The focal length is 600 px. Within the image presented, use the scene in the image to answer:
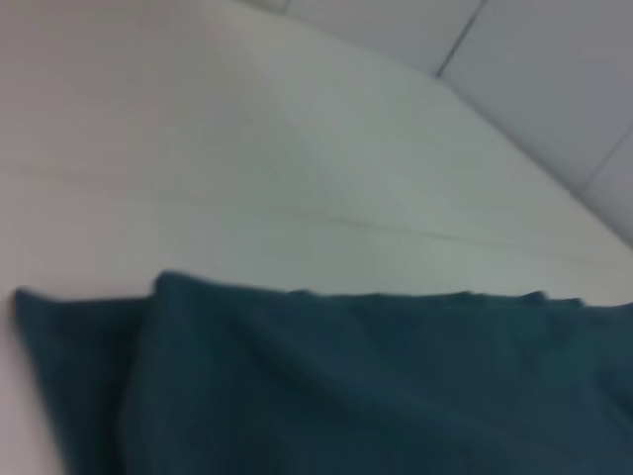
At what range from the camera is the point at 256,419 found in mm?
283

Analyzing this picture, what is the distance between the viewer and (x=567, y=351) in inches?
19.68

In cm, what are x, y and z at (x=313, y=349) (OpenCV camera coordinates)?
(0.2, 6.0, 33.6)

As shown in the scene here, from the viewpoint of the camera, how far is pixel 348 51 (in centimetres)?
102.0

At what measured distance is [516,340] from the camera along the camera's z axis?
463mm

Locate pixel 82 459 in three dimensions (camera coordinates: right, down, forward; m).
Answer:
(-0.087, 0.083, 0.232)

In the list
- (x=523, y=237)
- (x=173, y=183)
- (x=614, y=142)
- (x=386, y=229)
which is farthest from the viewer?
(x=614, y=142)

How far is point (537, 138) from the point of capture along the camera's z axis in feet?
3.505

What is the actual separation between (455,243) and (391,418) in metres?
0.291

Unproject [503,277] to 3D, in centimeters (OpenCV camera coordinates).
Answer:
(18.3, 3.4, 57.2)

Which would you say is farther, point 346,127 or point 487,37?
point 487,37

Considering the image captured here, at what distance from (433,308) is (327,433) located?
0.529 feet

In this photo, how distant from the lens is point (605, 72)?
3.201 feet

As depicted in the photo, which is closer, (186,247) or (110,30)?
(186,247)

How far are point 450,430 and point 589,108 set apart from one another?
0.826 meters

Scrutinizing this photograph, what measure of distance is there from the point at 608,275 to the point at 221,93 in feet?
1.668

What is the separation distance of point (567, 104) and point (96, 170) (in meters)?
0.874

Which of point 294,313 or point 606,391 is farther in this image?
point 606,391

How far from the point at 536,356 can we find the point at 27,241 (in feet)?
1.188

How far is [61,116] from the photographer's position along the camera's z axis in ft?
1.386

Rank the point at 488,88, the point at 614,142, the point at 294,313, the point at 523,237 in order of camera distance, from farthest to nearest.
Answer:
the point at 488,88, the point at 614,142, the point at 523,237, the point at 294,313

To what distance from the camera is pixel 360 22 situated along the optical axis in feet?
3.489

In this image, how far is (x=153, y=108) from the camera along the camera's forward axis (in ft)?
1.647
